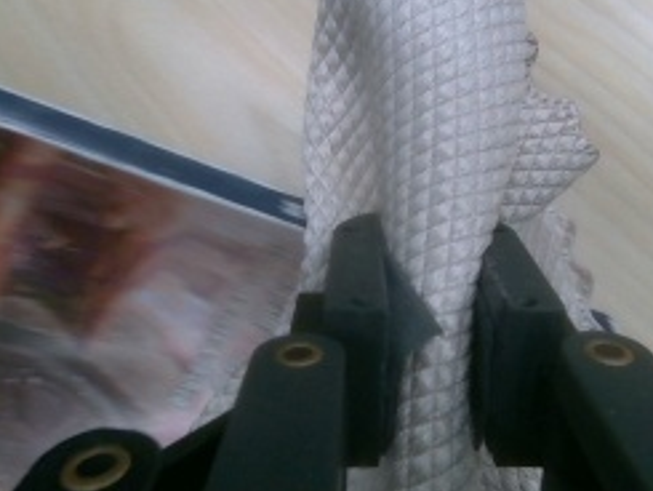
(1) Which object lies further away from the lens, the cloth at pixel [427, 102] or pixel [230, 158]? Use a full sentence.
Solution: Of the cloth at pixel [427, 102] and pixel [230, 158], the one with the larger depth is pixel [230, 158].
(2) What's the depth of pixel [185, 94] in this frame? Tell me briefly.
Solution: The range from the camera to pixel [185, 94] is 17.6 cm.
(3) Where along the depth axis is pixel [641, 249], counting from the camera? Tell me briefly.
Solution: Measured from the camera, pixel [641, 249] is 16.1 cm away.
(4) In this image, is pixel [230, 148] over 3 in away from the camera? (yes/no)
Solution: yes
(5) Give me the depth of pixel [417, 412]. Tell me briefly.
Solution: The range from the camera to pixel [417, 412] is 8.0 cm.
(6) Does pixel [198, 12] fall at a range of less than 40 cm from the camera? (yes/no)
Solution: yes
